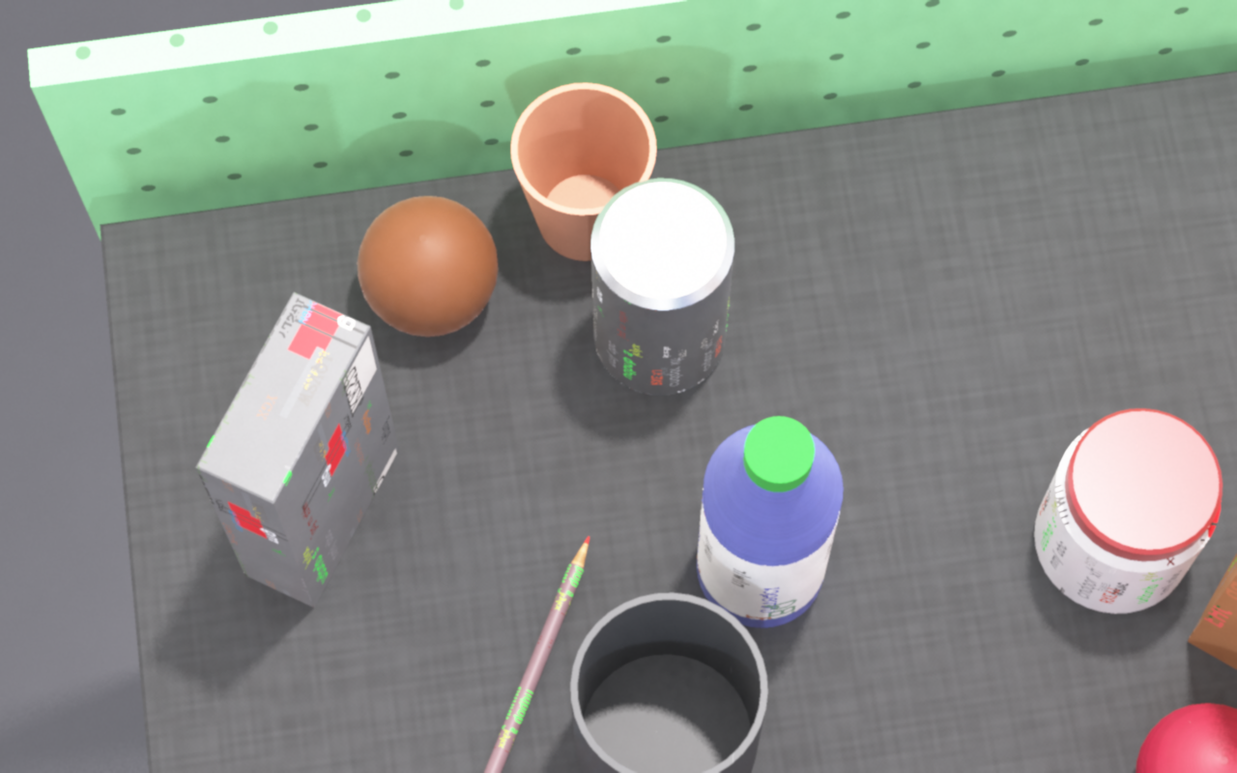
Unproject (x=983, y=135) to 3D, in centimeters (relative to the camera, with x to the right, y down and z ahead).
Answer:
(18.8, -12.9, 141.6)

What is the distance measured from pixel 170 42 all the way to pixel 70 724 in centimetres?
105.4

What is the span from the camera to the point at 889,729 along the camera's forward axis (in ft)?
4.290

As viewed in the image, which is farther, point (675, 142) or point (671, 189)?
point (675, 142)

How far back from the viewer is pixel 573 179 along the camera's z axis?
1.403 metres

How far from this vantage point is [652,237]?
1.263 meters

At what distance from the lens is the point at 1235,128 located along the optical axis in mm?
1417

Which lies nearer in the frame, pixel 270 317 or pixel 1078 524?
pixel 1078 524

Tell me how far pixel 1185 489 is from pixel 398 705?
0.383 m

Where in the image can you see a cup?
[579,159]

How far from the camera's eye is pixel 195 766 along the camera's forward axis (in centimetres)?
130.2

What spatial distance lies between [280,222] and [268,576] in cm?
19.5

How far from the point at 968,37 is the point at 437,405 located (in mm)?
329

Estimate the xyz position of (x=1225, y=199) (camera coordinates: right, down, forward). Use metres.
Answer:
(0.310, -0.096, 1.403)

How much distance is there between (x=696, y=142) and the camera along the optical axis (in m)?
1.468

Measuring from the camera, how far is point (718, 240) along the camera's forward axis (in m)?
1.263

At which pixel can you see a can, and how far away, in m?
(661,285), 1.255 m

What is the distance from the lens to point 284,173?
142.9 centimetres

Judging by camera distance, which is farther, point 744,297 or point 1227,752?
point 744,297
